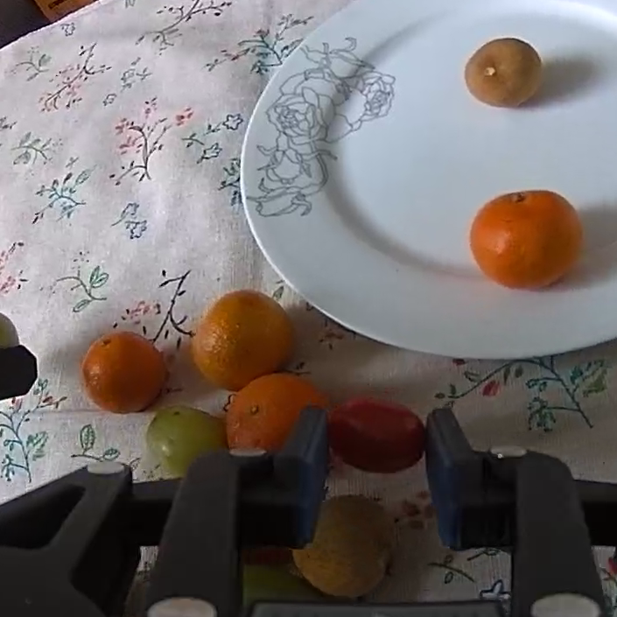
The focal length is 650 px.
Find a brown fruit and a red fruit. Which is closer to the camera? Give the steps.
Brown fruit: pixel (502, 73), depth: about 22.8 cm
Red fruit: pixel (376, 431), depth: about 13.7 cm
Depths: 13.7 < 22.8
Closer to the camera: red fruit
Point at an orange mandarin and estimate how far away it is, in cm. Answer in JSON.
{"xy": [526, 239], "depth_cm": 18.3}
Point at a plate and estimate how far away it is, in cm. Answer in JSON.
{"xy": [382, 241], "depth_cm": 22.6}
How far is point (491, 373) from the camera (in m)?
0.194
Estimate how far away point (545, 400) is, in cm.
18.5
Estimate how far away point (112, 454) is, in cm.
21.7
